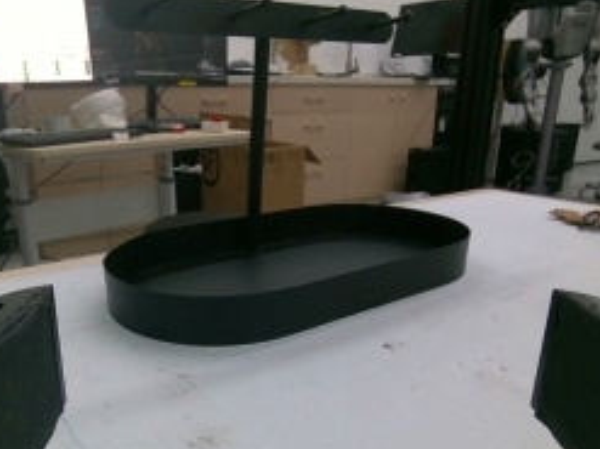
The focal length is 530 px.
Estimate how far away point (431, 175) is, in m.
3.296
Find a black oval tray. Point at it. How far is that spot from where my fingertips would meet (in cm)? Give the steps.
Where the fingertips would meet: pixel (290, 318), depth ≈ 11.4 cm
Black oval tray: pixel (239, 280), depth ≈ 39.7 cm
Ahead = object depth - fingertip depth = 39.7 - 11.4 = 28.3 cm
Right of the fingertips ≈ -1.5 cm
Down from the fingertips ≈ -1.0 cm
Straight-line distance = sqrt(ahead^2 + right^2 + down^2) = sqrt(28.3^2 + (-1.5)^2 + (-1.0)^2) = 28.4 cm
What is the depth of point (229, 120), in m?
2.333
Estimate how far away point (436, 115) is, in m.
3.556
